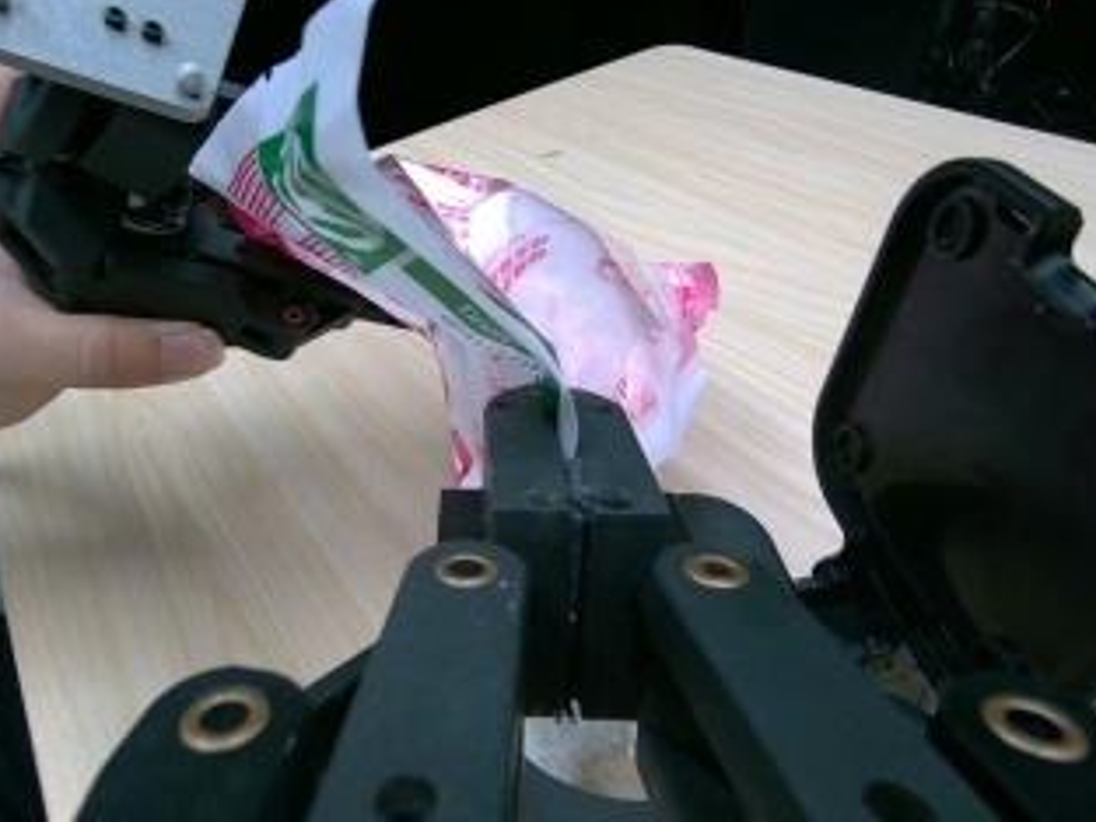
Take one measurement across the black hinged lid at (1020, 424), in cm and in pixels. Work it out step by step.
Real span: about 7.0 cm
Opposite edges: (1020, 173), (1020, 659)
Apparent span = 659 - 173 = 486 px
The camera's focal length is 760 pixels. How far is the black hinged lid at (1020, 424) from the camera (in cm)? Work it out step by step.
Distance = focal length * real span / apparent span = 760 * 7.0 / 486 = 10.9 cm
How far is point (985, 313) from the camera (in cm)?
11.5
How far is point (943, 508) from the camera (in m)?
0.127
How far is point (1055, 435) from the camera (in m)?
0.102
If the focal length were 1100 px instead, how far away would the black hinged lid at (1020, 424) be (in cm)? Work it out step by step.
Distance = focal length * real span / apparent span = 1100 * 7.0 / 486 = 15.8 cm
